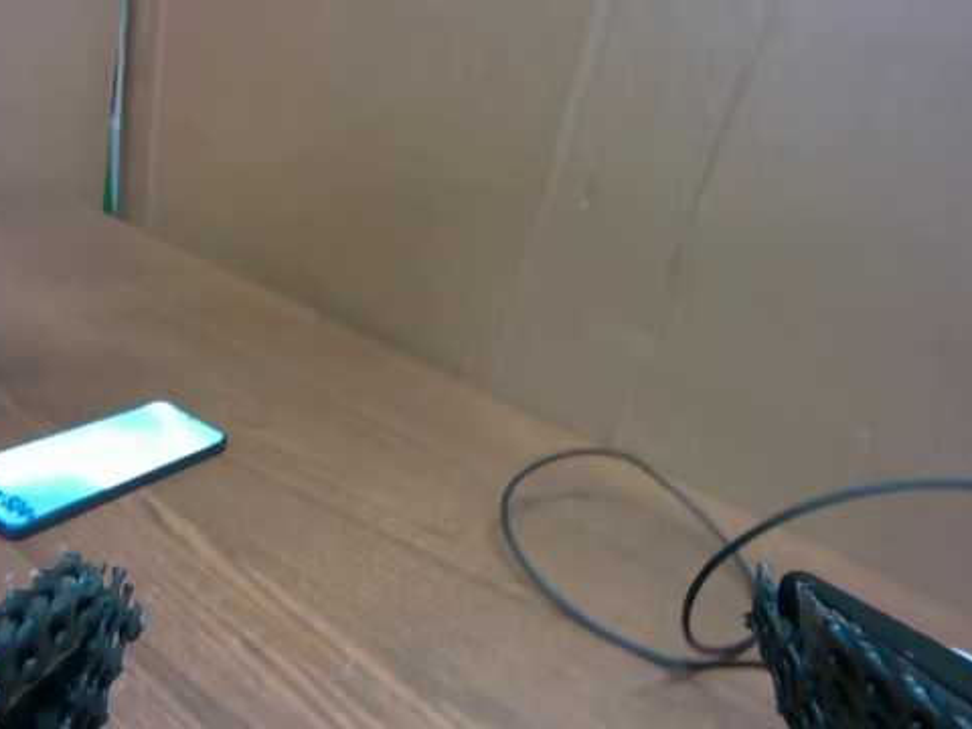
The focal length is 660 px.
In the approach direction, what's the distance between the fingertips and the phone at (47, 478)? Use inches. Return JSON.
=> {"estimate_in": 10.1}
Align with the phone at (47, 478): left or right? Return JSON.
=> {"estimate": "left"}
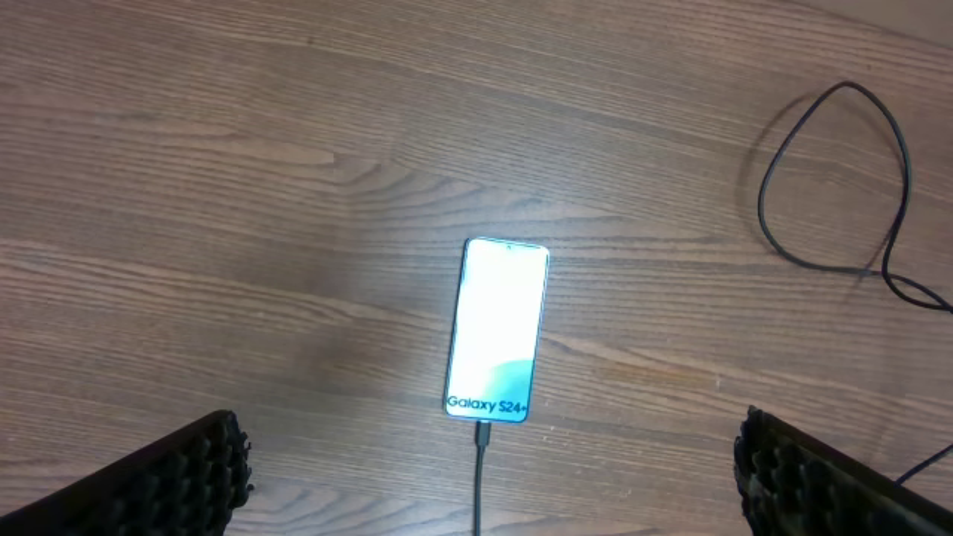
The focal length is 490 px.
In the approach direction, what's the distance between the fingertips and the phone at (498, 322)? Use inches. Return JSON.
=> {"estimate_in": 11.5}
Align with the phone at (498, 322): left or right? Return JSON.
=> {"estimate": "right"}
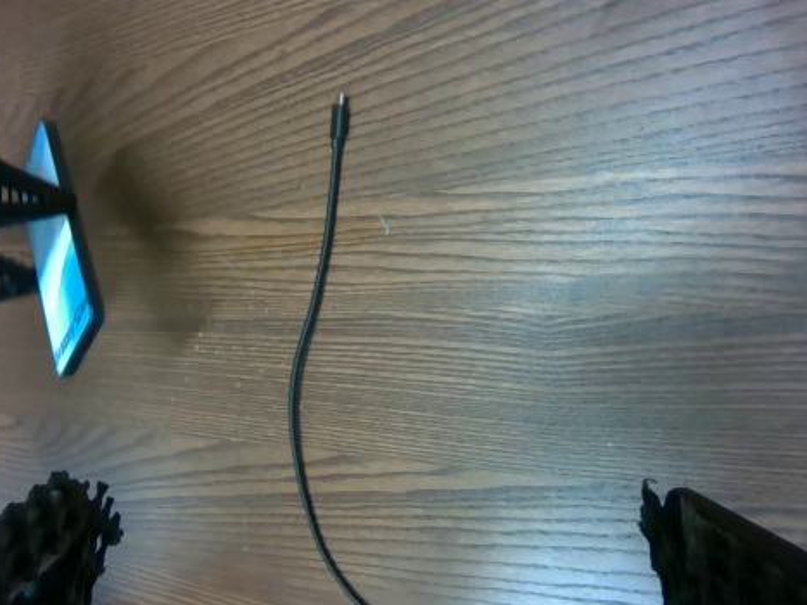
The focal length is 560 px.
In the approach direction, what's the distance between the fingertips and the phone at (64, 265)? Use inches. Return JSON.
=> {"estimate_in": 9.3}
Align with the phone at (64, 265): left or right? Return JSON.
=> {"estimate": "left"}
